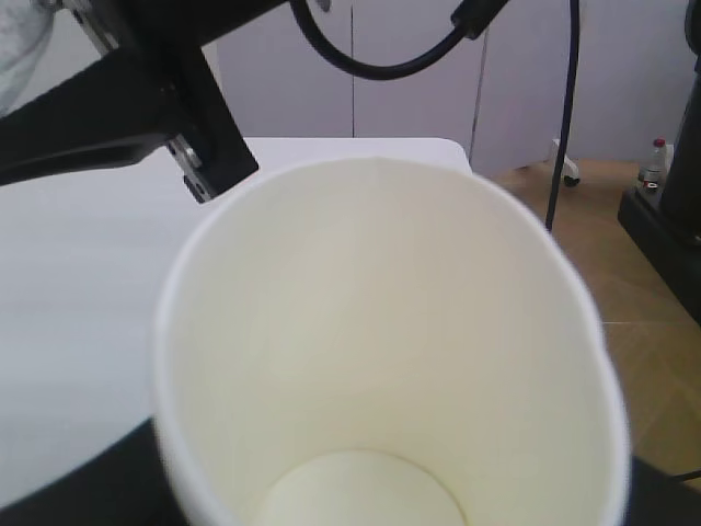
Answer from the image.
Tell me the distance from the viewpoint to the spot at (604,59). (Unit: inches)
That's 84.2 inches.
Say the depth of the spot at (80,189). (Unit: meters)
Looks like 0.474 meters.
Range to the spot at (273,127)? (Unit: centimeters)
Approximately 189.7 centimeters.
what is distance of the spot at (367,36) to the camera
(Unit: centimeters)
About 176.8 centimeters from the camera.
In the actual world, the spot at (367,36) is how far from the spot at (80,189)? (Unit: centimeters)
Somewhere around 146.9 centimeters.
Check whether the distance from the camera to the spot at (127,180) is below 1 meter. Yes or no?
Yes.
